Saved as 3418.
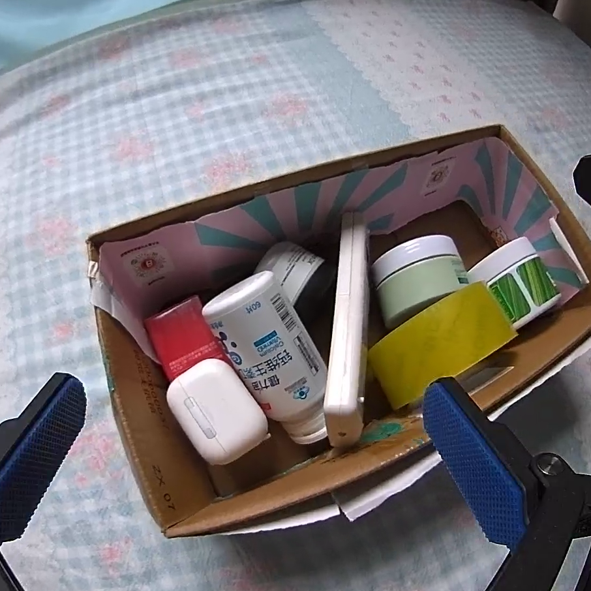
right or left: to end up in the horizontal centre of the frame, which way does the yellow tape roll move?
Left.

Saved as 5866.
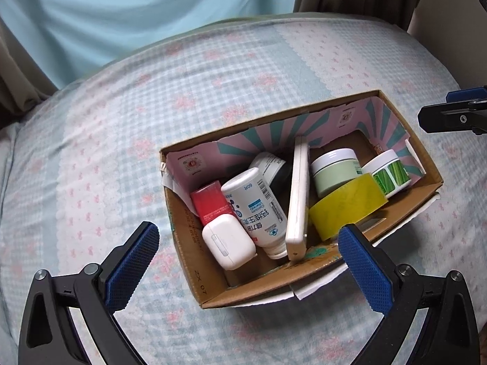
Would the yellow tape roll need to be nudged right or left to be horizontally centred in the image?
Left.

